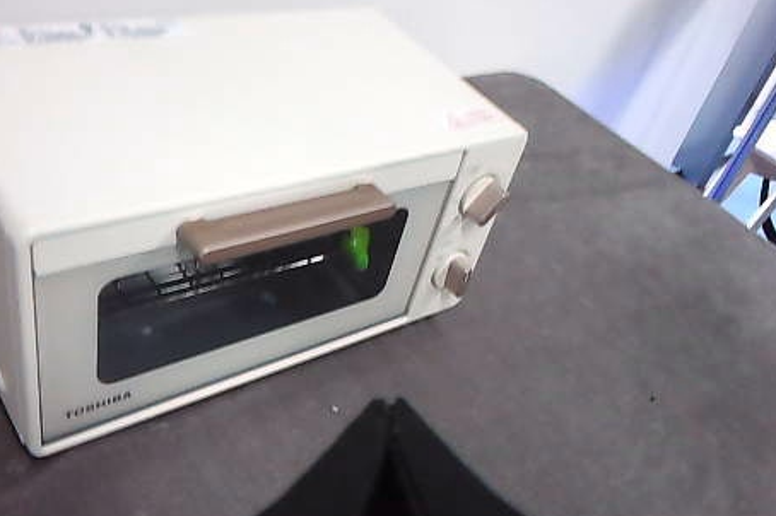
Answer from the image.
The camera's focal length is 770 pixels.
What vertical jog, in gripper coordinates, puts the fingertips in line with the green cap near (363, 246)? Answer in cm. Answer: down: 10.9 centimeters
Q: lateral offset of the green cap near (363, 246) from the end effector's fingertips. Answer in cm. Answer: left: 1.8 centimeters
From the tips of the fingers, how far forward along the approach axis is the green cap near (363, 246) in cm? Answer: 42.4 centimeters
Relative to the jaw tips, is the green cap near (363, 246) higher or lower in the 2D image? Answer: higher
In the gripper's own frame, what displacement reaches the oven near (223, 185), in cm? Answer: left: 9.2 centimeters, then down: 3.6 centimeters, then forward: 31.5 centimeters
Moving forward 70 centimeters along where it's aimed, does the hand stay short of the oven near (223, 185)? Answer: nope
